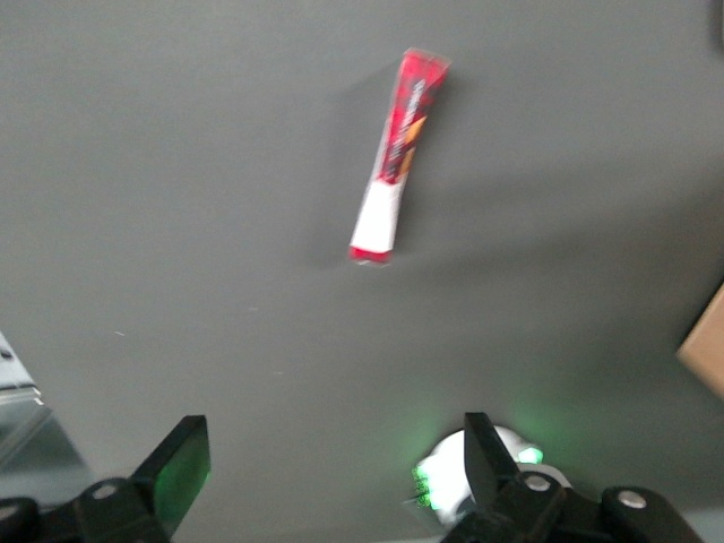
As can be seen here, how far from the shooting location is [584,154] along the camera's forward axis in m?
0.516

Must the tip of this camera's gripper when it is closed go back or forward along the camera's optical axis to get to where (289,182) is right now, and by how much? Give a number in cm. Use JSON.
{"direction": "forward", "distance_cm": 38.0}

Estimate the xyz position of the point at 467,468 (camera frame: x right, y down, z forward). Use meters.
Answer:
(0.035, 0.065, 0.147)

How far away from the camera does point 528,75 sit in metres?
0.483

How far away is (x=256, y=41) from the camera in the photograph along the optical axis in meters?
0.479

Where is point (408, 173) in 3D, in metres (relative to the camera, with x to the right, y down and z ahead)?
(0.053, -0.126, 0.533)

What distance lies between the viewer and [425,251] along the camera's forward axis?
0.575 m

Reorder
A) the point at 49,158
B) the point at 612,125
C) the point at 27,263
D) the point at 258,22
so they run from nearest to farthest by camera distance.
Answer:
the point at 258,22
the point at 612,125
the point at 49,158
the point at 27,263

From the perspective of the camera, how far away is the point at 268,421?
0.709 metres

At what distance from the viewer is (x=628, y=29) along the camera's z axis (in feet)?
1.512

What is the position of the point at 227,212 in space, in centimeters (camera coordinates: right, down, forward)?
(-17.6, -8.4, 56.3)

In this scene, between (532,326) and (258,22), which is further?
(532,326)

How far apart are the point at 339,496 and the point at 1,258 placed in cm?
64.0

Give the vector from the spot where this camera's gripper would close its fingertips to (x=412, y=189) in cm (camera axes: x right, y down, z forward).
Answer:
(7.0, -16.1, 37.7)

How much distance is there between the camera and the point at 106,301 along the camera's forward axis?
0.626 m

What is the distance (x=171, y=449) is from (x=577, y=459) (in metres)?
0.761

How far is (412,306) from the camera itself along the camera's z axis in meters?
0.610

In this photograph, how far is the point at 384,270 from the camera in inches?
23.20

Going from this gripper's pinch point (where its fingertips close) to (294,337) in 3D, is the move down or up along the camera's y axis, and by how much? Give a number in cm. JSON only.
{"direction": "down", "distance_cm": 3.5}

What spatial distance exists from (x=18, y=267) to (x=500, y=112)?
67.0 centimetres

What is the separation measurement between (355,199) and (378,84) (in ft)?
0.445

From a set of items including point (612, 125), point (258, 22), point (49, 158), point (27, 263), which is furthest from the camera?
point (27, 263)

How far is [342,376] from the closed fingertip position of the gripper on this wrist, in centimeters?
51.1

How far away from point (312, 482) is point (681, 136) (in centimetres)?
74.1

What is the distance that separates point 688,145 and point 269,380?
631 mm

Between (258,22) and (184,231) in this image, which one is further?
(184,231)

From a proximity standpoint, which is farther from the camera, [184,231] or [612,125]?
[184,231]
